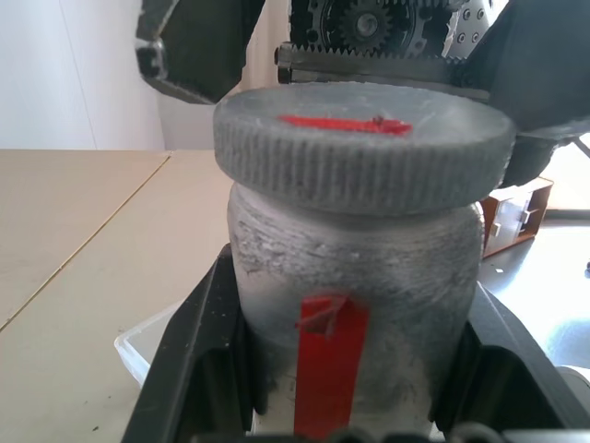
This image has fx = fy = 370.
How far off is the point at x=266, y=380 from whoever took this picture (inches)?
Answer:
2.6 inches
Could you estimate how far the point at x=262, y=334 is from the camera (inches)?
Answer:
2.4 inches
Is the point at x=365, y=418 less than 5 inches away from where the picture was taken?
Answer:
yes
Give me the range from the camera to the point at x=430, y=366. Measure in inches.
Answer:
2.4 inches
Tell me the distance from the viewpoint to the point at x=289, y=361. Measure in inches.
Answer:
2.4 inches
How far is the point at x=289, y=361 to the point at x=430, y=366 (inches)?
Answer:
1.0 inches
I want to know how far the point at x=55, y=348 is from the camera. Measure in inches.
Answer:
10.3 inches
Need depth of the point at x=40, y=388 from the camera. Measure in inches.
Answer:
9.1 inches
